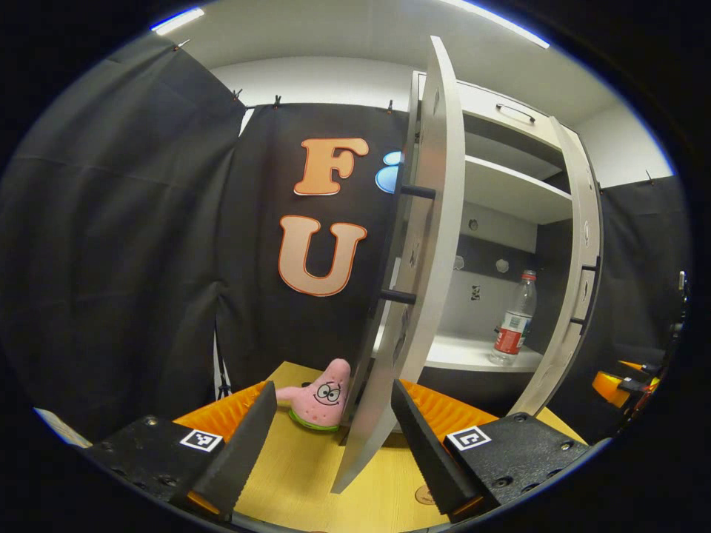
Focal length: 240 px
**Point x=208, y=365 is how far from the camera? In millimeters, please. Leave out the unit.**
794

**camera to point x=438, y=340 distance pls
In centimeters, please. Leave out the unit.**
54.9

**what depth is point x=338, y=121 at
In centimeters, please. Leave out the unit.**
88.3

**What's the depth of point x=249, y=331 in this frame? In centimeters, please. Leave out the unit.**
88.6

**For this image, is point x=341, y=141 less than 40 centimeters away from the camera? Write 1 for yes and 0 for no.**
0

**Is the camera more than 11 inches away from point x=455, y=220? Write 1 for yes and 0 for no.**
0

